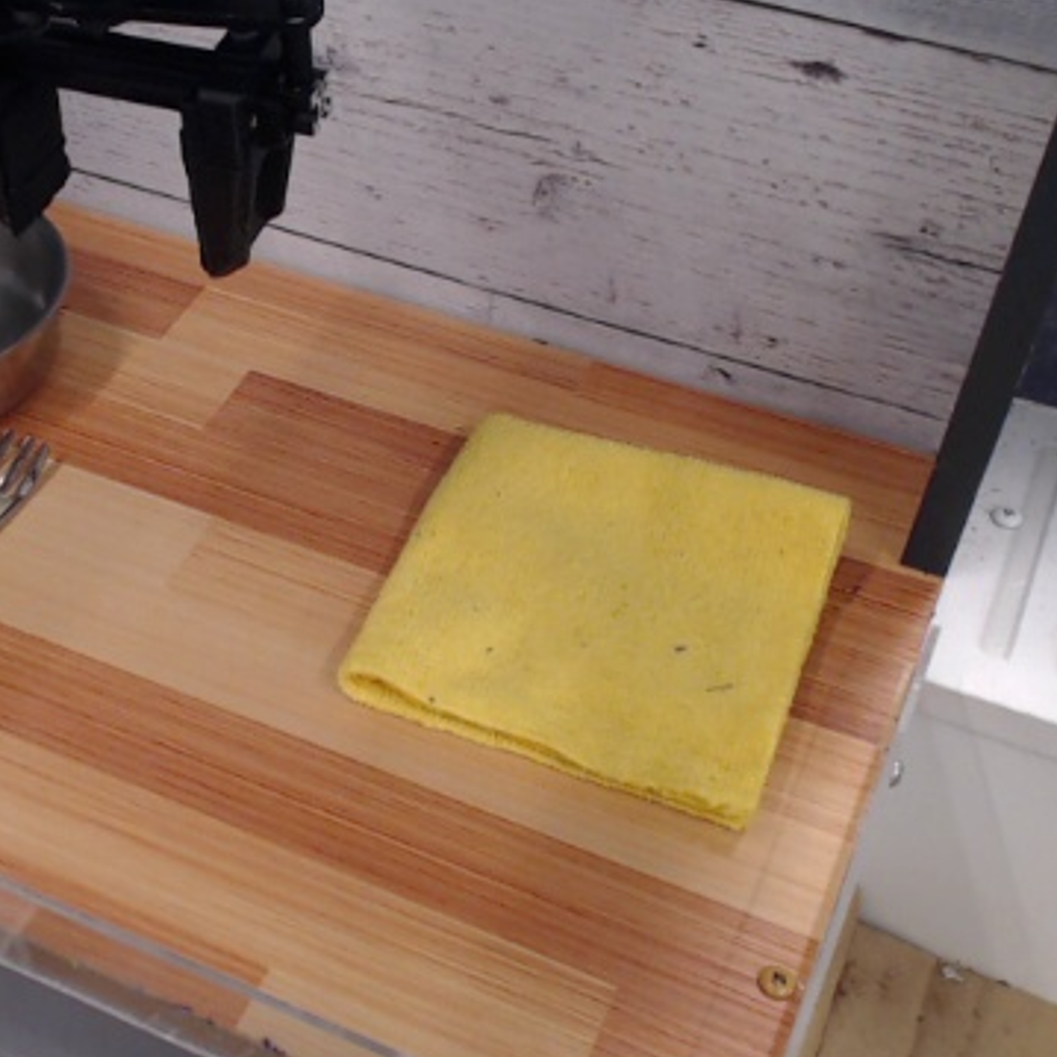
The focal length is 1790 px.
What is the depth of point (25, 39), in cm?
38.7
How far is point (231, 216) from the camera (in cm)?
38.5
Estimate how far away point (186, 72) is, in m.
0.373
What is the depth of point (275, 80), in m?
0.368
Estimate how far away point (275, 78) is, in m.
0.369
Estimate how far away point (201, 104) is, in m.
0.364
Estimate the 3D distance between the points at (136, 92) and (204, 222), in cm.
3.1
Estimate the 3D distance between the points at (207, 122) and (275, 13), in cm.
2.7
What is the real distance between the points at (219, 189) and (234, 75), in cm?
2.6
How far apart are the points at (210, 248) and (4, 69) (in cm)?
6.0
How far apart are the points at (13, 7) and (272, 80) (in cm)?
6.8
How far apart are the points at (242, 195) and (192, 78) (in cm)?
2.6
